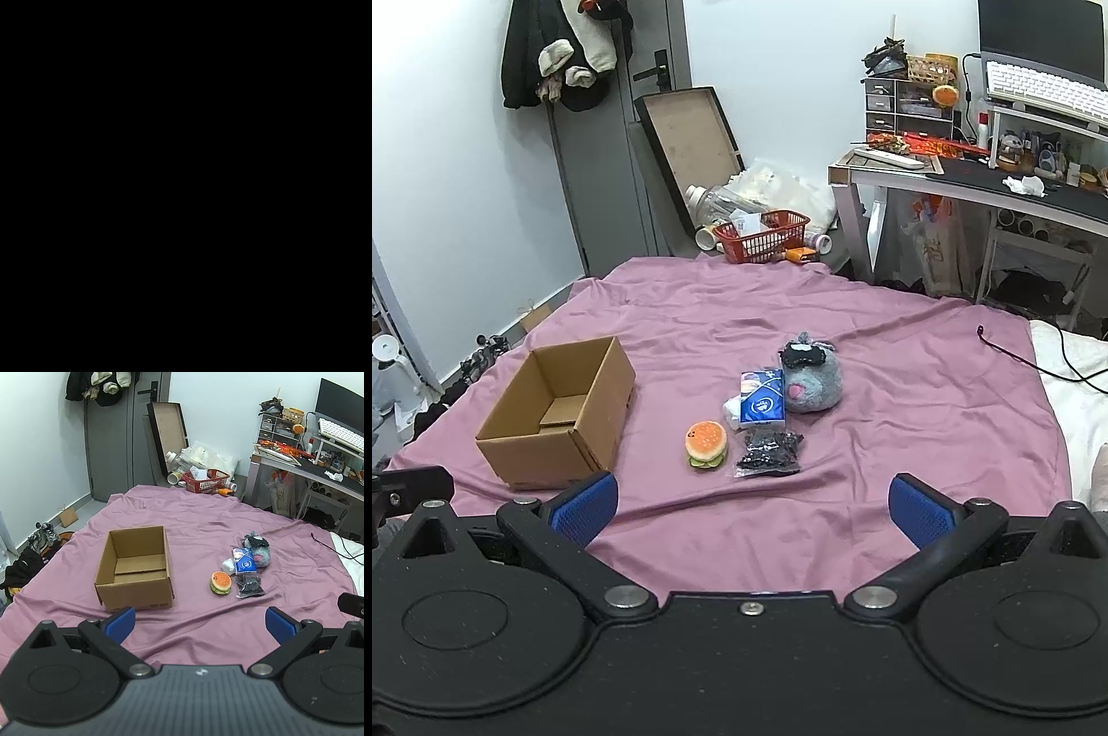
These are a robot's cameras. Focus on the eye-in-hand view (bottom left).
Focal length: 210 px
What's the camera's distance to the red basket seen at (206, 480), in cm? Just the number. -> 87.9
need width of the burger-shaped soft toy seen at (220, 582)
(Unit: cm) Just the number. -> 5.1
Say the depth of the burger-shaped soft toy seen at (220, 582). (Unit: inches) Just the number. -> 19.1
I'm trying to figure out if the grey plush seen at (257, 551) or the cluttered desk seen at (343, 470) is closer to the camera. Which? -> grey plush
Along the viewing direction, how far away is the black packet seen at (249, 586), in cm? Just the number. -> 48.7
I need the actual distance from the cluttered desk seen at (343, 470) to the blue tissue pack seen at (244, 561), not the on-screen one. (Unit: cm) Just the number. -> 91.9
